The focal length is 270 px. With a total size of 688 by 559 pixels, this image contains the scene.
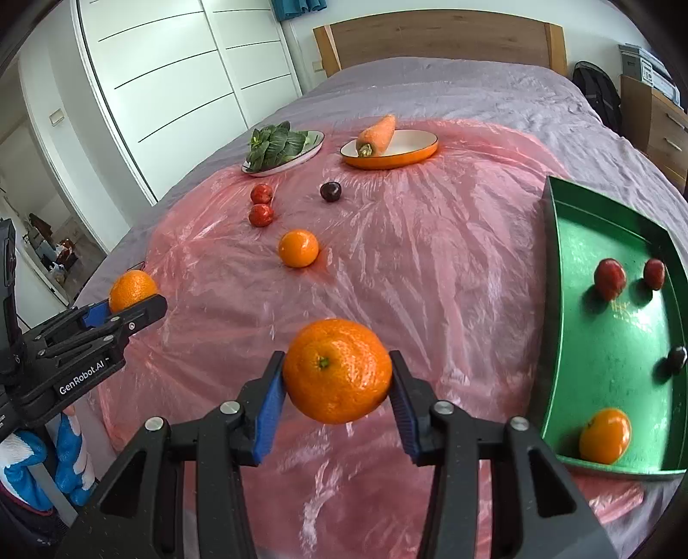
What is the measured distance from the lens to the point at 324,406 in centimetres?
9.1

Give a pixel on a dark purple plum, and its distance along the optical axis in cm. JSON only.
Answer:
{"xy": [330, 190], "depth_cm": 32.4}

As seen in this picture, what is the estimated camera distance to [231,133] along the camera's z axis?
1160 millimetres

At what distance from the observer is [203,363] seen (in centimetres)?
21.1

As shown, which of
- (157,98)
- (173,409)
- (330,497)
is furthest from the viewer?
(157,98)

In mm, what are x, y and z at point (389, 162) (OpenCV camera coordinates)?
(79, -186, 354)

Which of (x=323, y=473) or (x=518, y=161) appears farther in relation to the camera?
(x=518, y=161)

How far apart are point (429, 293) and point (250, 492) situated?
0.630 feet

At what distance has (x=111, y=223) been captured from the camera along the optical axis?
1133 millimetres

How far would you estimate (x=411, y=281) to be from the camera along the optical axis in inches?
8.09

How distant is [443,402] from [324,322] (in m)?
0.06

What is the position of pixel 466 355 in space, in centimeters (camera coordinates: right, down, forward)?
(8.5, 4.4, 15.4)

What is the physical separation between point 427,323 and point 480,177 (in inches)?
8.16

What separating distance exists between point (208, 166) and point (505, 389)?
31.65 inches

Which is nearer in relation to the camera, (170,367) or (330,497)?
(330,497)

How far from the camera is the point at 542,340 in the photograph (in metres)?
0.14

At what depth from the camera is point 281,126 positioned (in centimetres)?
45.6

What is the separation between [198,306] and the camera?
264mm

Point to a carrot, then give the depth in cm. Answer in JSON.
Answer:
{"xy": [377, 132], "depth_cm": 37.6}
